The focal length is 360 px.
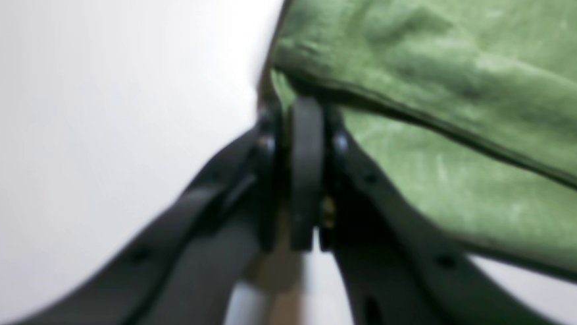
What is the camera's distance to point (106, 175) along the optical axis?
0.108 metres

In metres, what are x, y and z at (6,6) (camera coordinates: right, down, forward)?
(-0.088, -0.048, 0.108)

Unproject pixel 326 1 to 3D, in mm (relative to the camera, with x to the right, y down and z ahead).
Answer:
(12, -52, 113)

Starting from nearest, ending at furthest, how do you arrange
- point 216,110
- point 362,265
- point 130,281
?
point 130,281 → point 362,265 → point 216,110

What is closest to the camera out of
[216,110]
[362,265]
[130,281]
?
[130,281]

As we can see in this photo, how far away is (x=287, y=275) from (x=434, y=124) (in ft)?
0.245

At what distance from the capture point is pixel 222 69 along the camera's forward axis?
0.118 m

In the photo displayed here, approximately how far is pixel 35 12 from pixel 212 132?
0.218 ft

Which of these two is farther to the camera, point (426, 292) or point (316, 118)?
point (316, 118)

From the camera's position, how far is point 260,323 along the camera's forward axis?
4.68 inches

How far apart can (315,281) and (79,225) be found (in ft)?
0.246

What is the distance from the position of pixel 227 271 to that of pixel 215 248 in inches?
0.47

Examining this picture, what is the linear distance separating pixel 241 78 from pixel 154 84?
28 mm

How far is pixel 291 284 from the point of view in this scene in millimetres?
121

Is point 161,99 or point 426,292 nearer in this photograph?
point 426,292

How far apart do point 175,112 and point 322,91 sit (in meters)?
0.049

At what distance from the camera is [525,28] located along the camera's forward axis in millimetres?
145

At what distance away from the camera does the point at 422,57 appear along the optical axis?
0.123 meters

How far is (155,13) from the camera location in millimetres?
116

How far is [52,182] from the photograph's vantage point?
0.346 ft

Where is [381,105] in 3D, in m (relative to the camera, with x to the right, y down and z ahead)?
(0.033, -0.020, 0.126)

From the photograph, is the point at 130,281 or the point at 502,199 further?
the point at 502,199

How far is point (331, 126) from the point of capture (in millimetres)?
104
